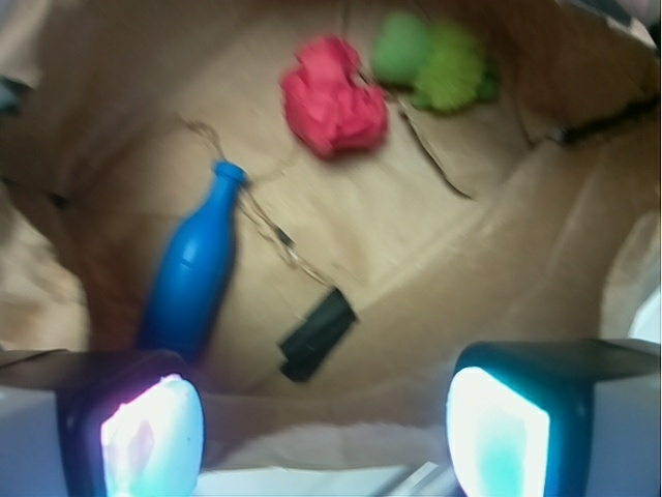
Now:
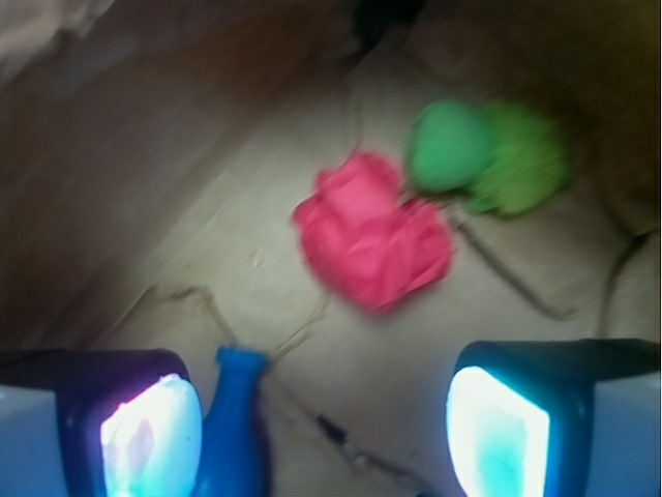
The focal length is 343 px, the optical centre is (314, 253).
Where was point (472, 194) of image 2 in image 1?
[413, 89]
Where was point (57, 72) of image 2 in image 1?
out of view
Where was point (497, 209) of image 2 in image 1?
[431, 105]
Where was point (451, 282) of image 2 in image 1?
[388, 153]
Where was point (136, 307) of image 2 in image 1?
[161, 130]
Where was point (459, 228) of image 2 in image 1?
[404, 116]
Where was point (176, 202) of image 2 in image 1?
[200, 60]
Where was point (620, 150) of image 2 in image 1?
[532, 74]
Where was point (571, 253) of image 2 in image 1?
[483, 150]
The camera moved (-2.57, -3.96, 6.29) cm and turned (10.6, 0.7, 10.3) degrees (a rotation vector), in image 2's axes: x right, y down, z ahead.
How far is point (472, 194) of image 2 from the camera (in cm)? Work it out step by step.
Match in image 1: (413, 89)
Lens distortion: small
With the camera's turn undone = (413, 89) rotated by (-10.6, -0.7, -10.3) degrees = (379, 148)
Parallax in x = 379 - 472 = -93 px
Pixels from centre = 379 - 314 = 65 px
Depth = (focal length * move right - pixels from centre * move ahead) / parallax = (343 * (-2.57) - 65 * 6.29) / (-93) = (-881.51 - 408.85) / (-93) = -1290.36 / (-93) = 13.9 cm
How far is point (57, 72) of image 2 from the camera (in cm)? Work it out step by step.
Match in image 1: out of view, so can't triangulate
Depth by eye ~ 8.2 cm
